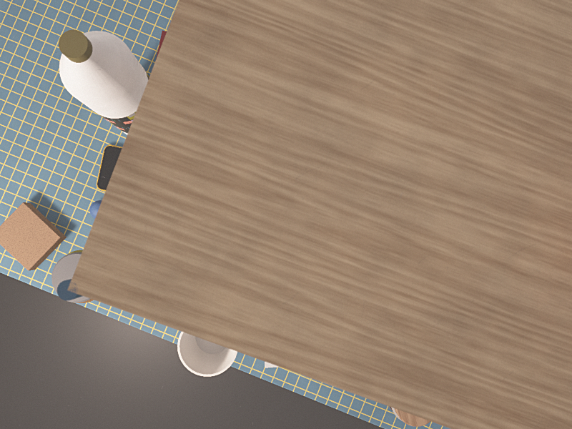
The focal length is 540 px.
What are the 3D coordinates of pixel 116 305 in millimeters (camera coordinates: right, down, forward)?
(-96, 51, 303)

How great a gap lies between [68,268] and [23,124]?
10.85 inches

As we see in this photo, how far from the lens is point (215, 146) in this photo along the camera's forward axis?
0.308m

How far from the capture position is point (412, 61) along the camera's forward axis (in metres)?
0.315

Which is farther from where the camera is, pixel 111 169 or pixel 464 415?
pixel 111 169

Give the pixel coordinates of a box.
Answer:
(29,236)

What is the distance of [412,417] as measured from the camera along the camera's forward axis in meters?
0.760

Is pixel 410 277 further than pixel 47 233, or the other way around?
pixel 47 233

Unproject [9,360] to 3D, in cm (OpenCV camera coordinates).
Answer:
(-84.0, 44.5, 163.1)

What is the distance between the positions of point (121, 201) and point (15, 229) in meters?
0.615

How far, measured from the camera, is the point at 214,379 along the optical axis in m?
1.651

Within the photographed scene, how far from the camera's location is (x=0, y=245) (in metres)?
0.851

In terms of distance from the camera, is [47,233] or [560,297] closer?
[560,297]

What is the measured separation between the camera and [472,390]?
1.012 feet

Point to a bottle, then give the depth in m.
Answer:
[102,75], 0.601 m

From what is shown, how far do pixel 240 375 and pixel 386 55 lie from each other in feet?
4.850

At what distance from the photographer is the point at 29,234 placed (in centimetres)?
82.7

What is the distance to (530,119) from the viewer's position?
0.316 metres

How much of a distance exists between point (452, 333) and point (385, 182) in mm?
95
